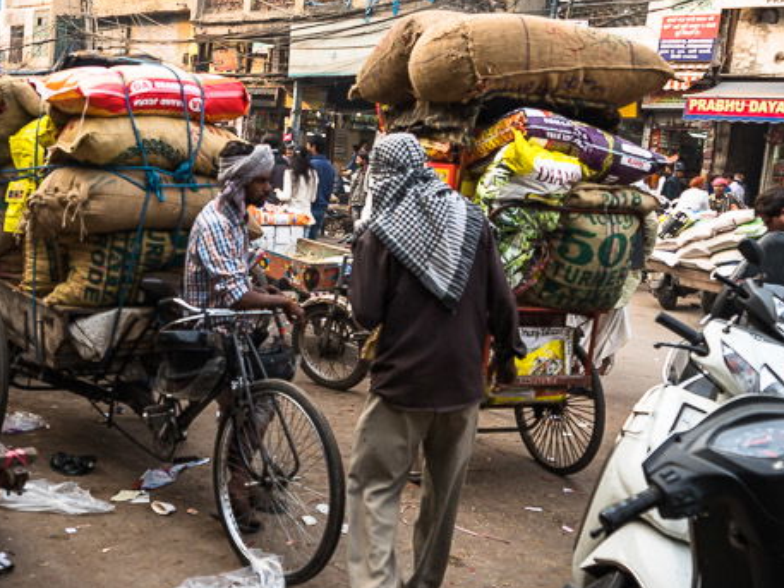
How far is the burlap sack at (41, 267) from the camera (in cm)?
481.6
